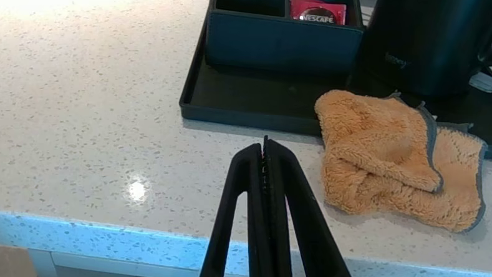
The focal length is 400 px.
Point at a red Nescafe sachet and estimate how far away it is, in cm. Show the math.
Location: (318, 8)
Endpoints: (291, 6), (345, 15)
Size in pixels = sqrt((345 - 291)^2 + (15 - 6)^2) = 55 px
Physical size: about 6.1 cm
Depth = focal length * physical size / size in pixels = 400 * 6.1 / 55 = 44.4 cm
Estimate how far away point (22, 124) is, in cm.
32.8
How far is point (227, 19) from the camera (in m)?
0.39
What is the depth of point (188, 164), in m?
0.31
